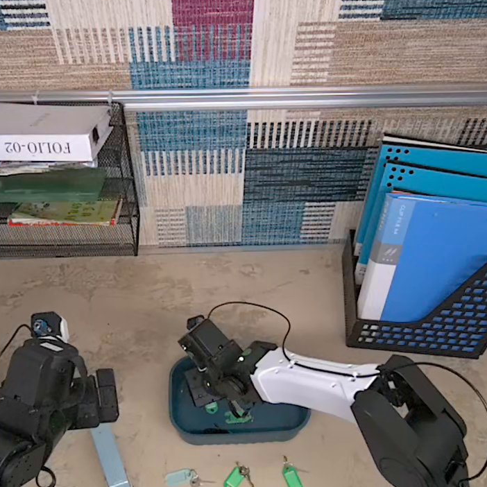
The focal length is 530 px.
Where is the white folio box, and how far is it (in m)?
(32, 130), 0.832 m
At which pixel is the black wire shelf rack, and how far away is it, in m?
(13, 209), 1.033 m
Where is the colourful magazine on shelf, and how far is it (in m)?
(71, 211), 1.022 m
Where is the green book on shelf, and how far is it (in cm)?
(74, 184), 103.4 cm
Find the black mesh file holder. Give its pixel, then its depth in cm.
(462, 326), 97.4 cm
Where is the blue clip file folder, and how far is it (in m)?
(429, 248), 0.891 m
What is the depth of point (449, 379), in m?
1.016
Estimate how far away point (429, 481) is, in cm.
54.3
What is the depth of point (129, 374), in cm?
103.4
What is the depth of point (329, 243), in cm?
127.0
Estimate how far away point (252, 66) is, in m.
0.933
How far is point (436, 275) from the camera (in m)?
0.941
